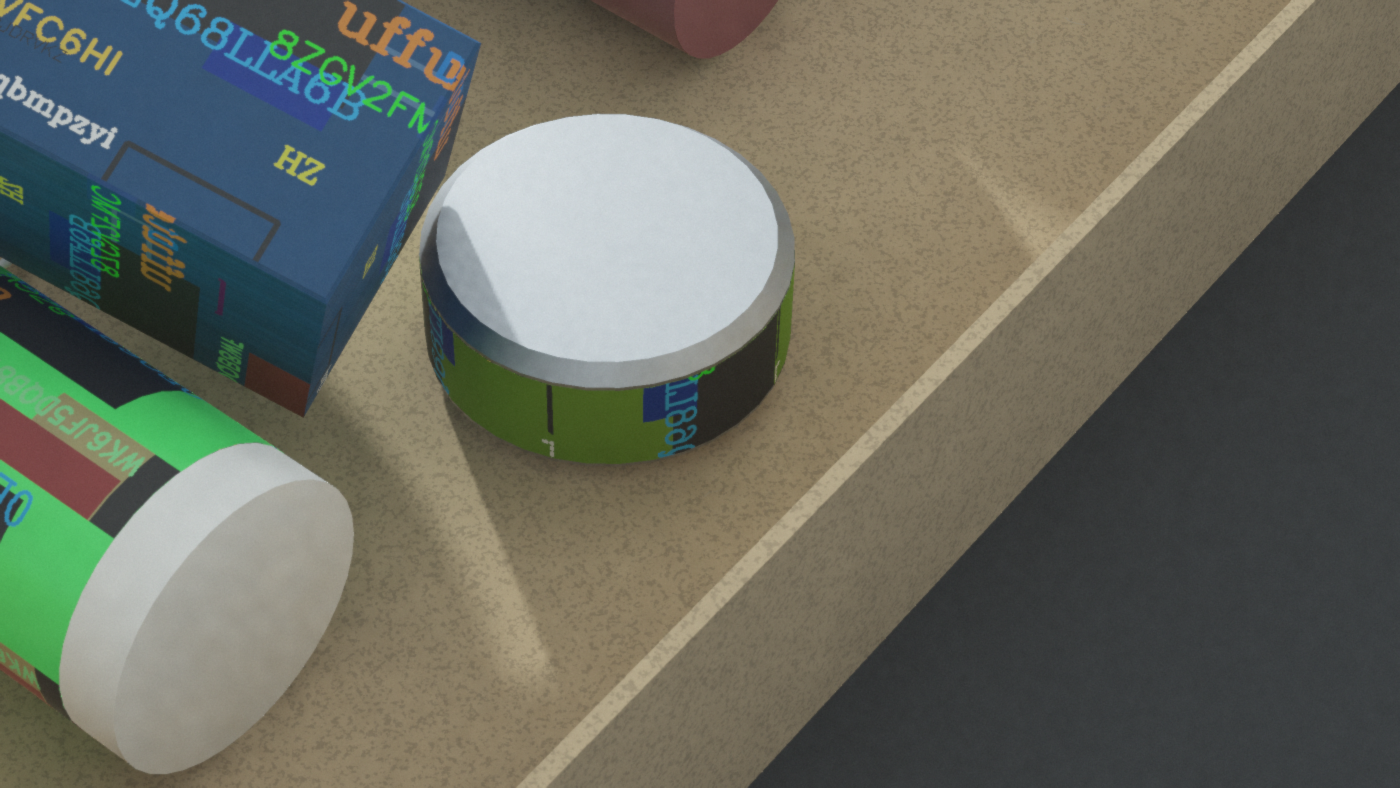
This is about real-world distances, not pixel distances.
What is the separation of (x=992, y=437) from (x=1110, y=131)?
0.137m

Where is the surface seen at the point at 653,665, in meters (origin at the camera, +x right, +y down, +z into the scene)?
(-0.009, 0.050, 0.559)

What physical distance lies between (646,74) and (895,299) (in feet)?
0.318

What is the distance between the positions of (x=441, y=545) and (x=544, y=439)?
3.3cm

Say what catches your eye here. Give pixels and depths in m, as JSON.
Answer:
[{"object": "can", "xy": [607, 289], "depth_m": 0.670}]

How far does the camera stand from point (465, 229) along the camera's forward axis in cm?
68.1

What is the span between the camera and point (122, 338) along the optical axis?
705 mm

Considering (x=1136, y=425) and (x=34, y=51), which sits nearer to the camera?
(x=34, y=51)

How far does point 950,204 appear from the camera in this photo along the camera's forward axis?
73.8 centimetres

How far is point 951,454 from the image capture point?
63.2 centimetres

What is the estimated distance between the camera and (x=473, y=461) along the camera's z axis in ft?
2.239

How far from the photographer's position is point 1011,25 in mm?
780

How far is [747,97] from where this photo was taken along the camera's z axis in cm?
76.1

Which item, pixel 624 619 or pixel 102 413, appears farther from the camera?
pixel 624 619

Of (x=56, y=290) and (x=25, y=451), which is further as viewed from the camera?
(x=56, y=290)

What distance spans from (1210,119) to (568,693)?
188 mm

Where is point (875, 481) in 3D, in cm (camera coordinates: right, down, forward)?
(3.5, 1.7, 60.2)

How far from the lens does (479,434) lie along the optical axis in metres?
0.688
